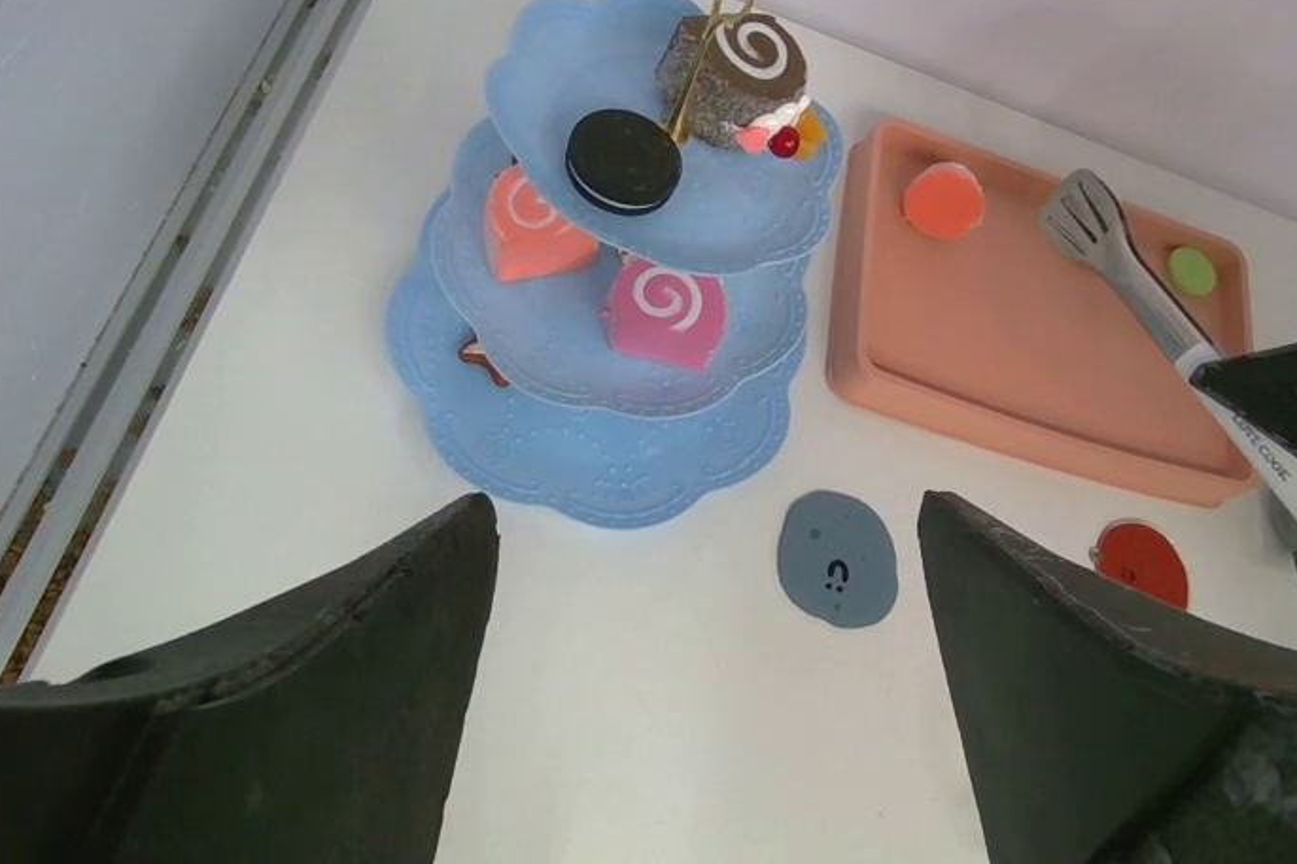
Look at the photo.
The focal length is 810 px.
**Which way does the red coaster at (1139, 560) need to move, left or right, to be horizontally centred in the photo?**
left

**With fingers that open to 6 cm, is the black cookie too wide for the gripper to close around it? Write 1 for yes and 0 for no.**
0

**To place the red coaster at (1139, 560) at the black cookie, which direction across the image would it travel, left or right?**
left

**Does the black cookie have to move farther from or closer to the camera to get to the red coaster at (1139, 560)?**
farther

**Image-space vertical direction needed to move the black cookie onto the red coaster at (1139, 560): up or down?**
down

